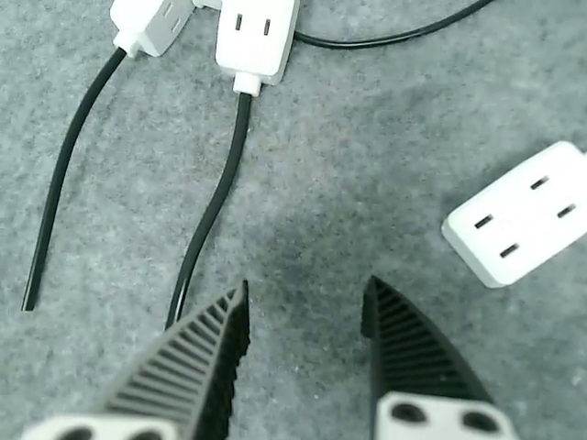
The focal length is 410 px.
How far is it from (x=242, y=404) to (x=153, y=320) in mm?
51

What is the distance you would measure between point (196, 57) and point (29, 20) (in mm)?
100

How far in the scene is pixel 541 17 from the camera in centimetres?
16.0

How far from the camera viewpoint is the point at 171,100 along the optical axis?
7.44 inches

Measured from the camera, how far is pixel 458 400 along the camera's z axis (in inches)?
3.14

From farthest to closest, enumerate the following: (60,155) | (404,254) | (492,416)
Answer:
1. (60,155)
2. (404,254)
3. (492,416)

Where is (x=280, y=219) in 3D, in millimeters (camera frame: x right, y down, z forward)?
(-5, -1, 170)

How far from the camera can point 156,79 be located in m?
0.19

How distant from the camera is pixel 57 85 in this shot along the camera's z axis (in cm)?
20.4

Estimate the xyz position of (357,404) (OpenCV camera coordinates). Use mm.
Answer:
(24, 67, 152)

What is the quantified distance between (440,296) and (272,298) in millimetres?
63

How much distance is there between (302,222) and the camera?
0.550 ft

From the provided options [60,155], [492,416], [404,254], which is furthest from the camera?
[60,155]

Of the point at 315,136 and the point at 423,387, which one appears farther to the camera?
the point at 315,136

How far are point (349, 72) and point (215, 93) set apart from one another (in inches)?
2.35

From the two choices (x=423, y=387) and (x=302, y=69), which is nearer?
(x=423, y=387)

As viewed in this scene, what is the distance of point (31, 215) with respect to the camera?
0.630ft

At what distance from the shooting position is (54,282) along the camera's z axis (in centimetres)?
18.7

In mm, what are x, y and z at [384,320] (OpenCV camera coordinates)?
(24, 26, 108)

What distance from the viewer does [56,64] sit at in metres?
0.21

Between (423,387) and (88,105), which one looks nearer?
(423,387)

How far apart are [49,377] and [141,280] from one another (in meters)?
0.06

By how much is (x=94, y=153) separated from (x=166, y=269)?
0.217ft
